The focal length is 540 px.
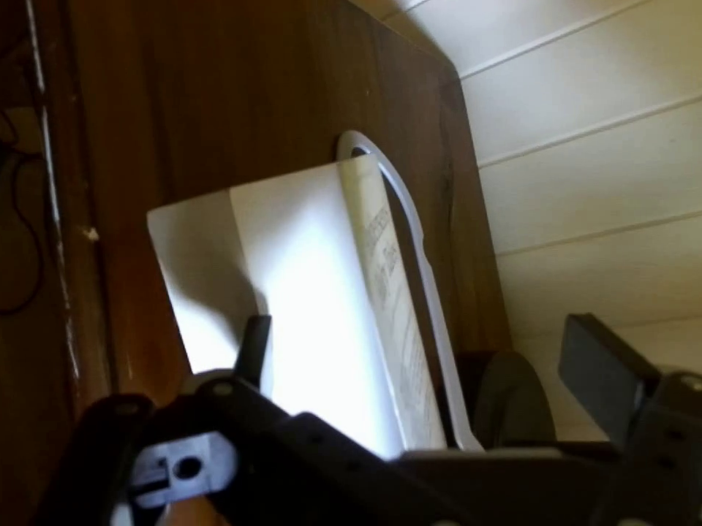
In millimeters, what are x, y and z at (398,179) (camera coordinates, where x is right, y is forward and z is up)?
(28, 317, 49)

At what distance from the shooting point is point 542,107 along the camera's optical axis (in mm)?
450

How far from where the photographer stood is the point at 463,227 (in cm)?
42.1

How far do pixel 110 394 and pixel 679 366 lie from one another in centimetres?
42.0

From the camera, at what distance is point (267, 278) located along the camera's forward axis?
15.0 centimetres

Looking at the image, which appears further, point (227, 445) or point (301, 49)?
point (301, 49)

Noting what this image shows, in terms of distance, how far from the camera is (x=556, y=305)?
46.1 cm

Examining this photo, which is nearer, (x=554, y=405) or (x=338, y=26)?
(x=338, y=26)

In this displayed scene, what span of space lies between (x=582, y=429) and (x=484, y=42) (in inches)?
13.40

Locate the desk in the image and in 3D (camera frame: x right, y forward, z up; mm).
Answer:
[246,110], at (-47, 237, 68)

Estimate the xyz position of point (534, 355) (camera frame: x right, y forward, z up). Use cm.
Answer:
(15.8, 47.5, -8.1)

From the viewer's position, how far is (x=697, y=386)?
0.390ft

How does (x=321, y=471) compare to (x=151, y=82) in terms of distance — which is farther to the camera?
(x=151, y=82)

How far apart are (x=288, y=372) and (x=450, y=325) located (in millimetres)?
227

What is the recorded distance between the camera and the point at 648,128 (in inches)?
16.32

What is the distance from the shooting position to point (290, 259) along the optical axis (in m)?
0.153

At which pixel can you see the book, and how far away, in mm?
[314,292], 157 mm

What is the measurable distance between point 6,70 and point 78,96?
0.093m

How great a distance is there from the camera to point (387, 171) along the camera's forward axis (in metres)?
0.310
